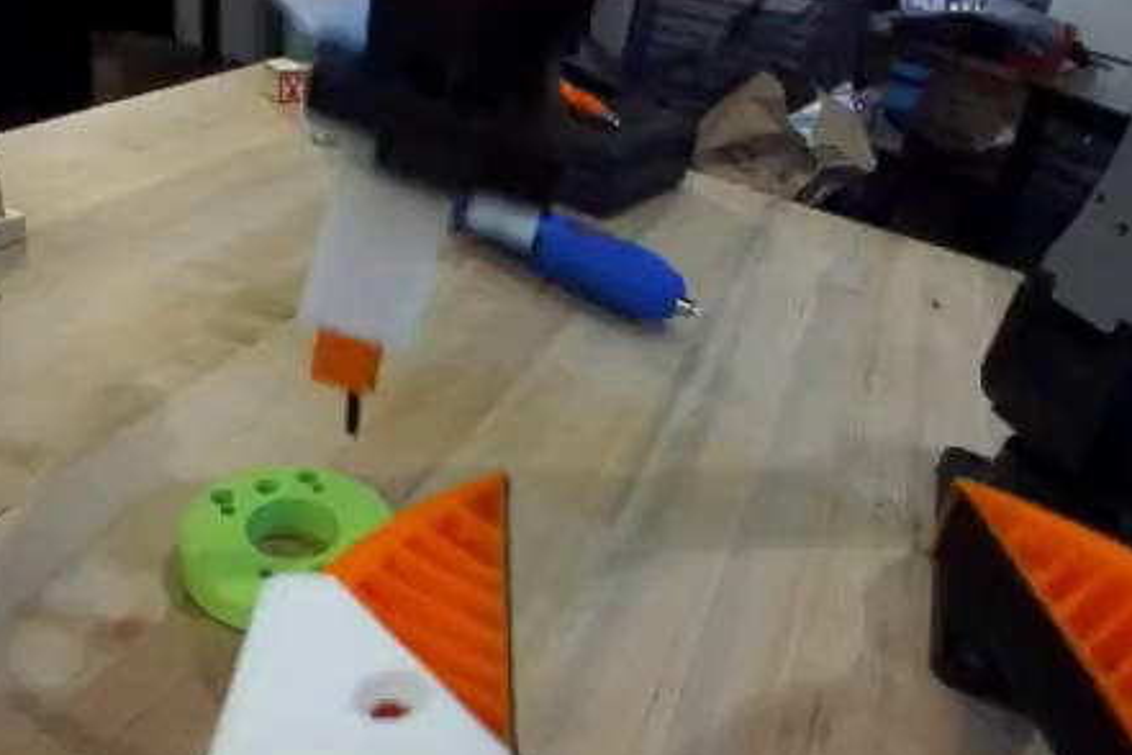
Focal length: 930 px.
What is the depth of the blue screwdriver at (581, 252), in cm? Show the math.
Actual span ≈ 4.3 cm
Edges: (566, 288), (592, 230)
Span in the image = √((592 - 566)² + (288 - 230)²) = 64 px
Distance = focal length × actual span / span in the image = 930 × 4.3 / 64 = 62.5 cm
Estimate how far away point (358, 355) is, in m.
0.272
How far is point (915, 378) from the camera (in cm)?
64.7
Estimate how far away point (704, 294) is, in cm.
70.0
